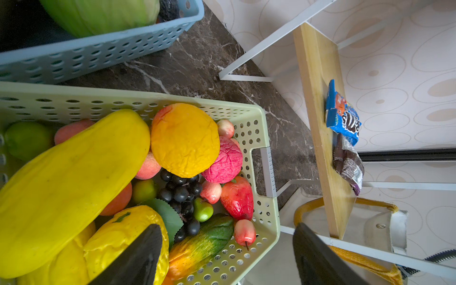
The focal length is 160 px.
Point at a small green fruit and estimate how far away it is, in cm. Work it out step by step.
Pixel: (203, 211)
Edges: (193, 206), (211, 216)
Span in the image = sqrt((211 - 193)^2 + (216 - 206)^2) = 21 px
True span ≈ 2.9 cm
Depth = focal length * true span / span in the image = 160 * 2.9 / 21 = 22.1 cm
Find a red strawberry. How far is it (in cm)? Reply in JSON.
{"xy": [236, 198], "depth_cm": 25.3}
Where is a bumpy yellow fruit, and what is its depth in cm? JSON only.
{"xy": [121, 230], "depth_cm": 12.9}
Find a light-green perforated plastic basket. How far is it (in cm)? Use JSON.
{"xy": [67, 110], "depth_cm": 13.3}
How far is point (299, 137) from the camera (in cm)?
54.5
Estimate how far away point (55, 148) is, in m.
0.110
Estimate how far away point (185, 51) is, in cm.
27.3
